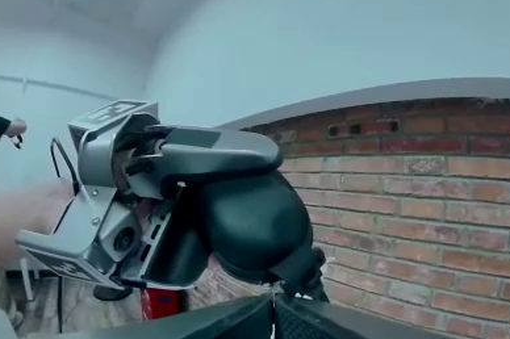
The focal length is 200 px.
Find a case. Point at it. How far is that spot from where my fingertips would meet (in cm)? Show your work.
Where the fingertips would meet: pixel (263, 290), depth ≈ 10.7 cm
Case: pixel (251, 225), depth ≈ 11.2 cm
Forward = object depth − fingertip depth = 11.2 − 10.7 = 0.5 cm
Right of the fingertips ≈ -0.7 cm
Down from the fingertips ≈ -3.7 cm
Straight-line distance = √(forward² + right² + down²) = √(0.5² + (-0.7)² + (-3.7)²) = 3.8 cm
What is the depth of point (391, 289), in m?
0.49
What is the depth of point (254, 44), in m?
0.71
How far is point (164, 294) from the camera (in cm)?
108.9
